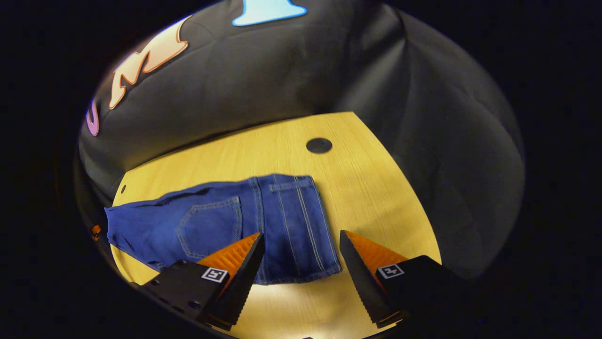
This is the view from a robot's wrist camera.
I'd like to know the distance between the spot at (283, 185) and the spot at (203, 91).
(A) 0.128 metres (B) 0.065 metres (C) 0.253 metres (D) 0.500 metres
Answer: (C)
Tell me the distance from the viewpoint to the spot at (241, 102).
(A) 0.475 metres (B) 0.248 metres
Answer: (B)
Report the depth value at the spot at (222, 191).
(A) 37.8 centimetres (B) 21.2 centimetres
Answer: (B)
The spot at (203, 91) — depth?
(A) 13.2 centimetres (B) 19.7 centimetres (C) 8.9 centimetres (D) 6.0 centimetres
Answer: (B)
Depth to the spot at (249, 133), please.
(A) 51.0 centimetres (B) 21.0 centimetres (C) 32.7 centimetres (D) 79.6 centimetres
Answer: (C)
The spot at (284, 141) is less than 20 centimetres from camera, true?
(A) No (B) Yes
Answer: (A)
